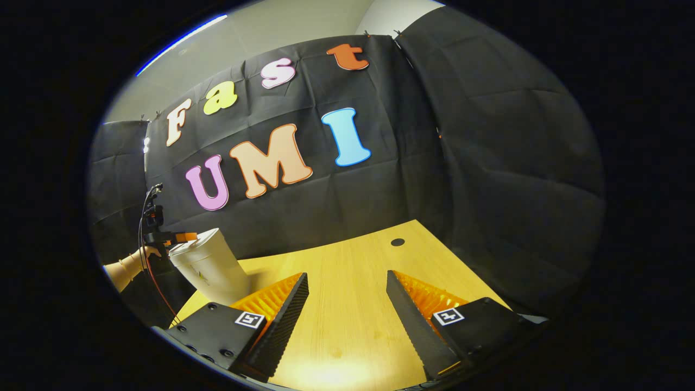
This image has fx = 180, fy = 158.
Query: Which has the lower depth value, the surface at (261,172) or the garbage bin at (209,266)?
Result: garbage bin at (209,266)
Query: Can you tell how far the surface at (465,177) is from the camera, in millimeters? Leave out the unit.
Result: 736
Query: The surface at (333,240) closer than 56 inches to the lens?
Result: yes
